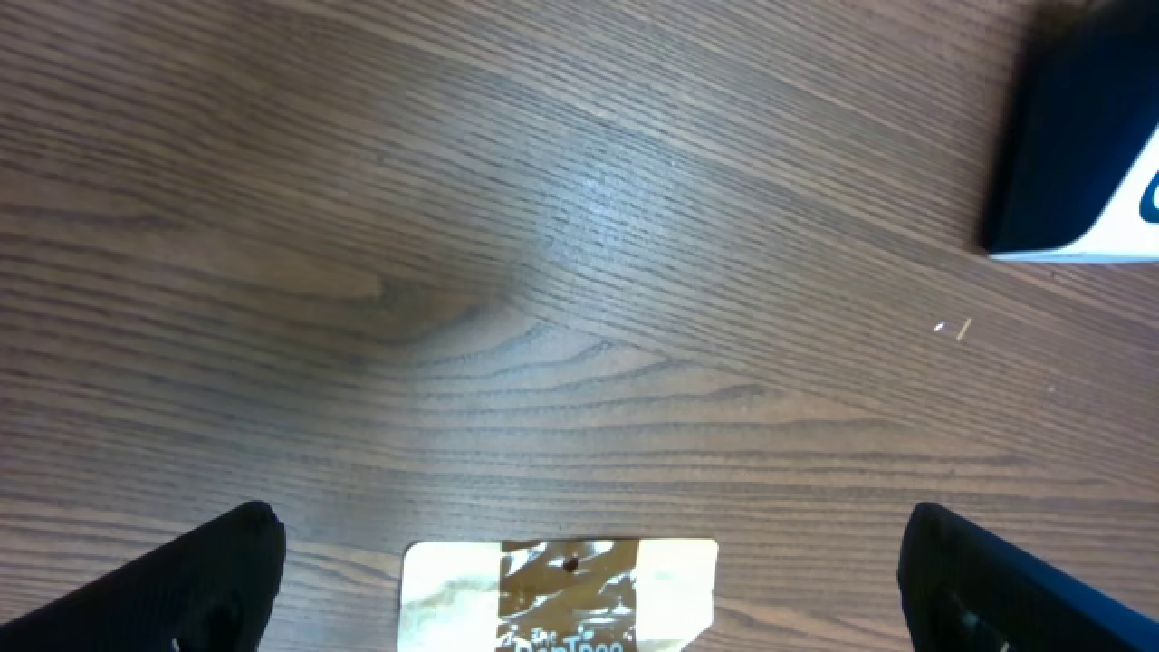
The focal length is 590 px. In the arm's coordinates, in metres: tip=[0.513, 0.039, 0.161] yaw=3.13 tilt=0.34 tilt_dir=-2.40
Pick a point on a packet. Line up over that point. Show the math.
Packet: at (593, 594)
Spot straight below the gripper: (481, 321)
Offset right in the image: about 0.053 m
Offset up in the image: about -0.144 m
Image right, in the arm's axes = (cos(yaw), sin(yaw)) = (cos(3.13), sin(3.13)) = (-1.000, 0.012)
Image up, in the arm's axes = (-sin(yaw), cos(yaw)) = (-0.012, -1.000)
Move = offset right * image right + offset up * image up = 0.053 * (-1.000, 0.012) + (-0.144) * (-0.012, -1.000) = (-0.051, 0.145) m
Goal = tip + move = (0.513, 0.039) + (-0.051, 0.145) = (0.462, 0.184) m
Length of the move = sqrt((-0.051)^2 + 0.145^2) = 0.154 m
Lined up already (within 0.02 m)? 0.154 >= 0.02, so no
